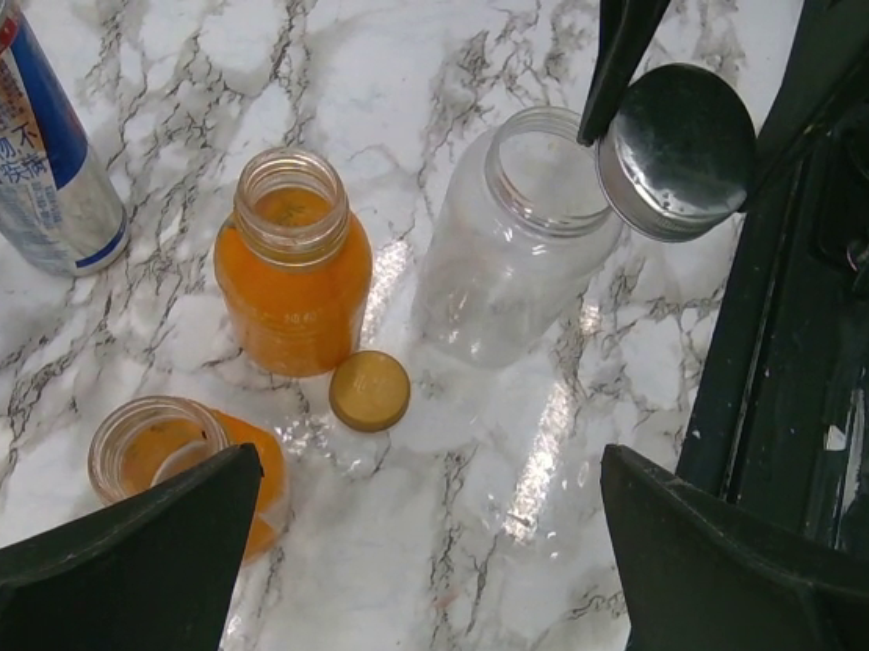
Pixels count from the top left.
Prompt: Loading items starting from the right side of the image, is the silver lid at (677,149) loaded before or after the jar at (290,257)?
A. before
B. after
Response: A

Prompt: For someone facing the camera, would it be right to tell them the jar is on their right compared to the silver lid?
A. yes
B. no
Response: A

